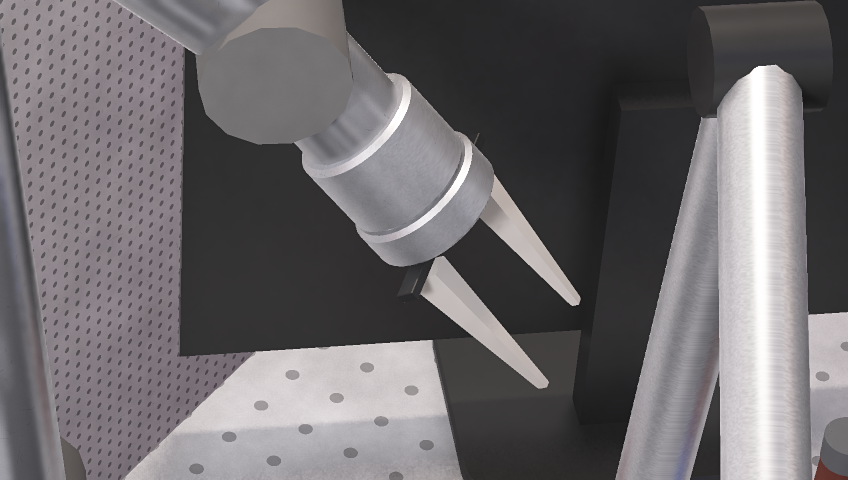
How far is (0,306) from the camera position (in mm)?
1749

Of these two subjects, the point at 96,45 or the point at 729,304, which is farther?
the point at 96,45

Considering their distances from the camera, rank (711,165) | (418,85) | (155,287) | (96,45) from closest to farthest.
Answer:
(711,165)
(418,85)
(96,45)
(155,287)

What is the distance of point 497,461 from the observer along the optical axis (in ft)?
7.064

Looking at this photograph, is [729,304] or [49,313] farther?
[49,313]

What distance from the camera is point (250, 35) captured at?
1.666m

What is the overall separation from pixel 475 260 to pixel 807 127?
223mm

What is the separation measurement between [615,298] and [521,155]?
123mm

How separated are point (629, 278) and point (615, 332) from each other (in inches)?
1.86

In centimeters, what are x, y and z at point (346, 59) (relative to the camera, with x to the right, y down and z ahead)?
(-3.9, -9.1, 168.3)

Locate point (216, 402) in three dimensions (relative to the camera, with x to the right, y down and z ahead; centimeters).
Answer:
(-13.6, 10.6, 219.0)

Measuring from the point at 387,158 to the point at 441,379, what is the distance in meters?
0.498

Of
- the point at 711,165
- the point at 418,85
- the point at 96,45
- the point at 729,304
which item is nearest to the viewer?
the point at 729,304

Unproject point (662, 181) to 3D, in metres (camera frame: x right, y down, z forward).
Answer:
(0.146, -0.036, 2.044)

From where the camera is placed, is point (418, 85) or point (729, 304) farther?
point (418, 85)

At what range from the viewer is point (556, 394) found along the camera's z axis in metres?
2.201

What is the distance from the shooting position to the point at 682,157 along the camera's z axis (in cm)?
203.3

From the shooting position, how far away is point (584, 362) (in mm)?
2153

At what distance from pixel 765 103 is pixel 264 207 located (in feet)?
1.663

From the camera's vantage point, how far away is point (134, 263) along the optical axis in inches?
102.12

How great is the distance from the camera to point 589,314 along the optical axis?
212.8cm

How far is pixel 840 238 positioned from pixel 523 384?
9.15 inches

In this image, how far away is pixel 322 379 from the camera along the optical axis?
2212 mm
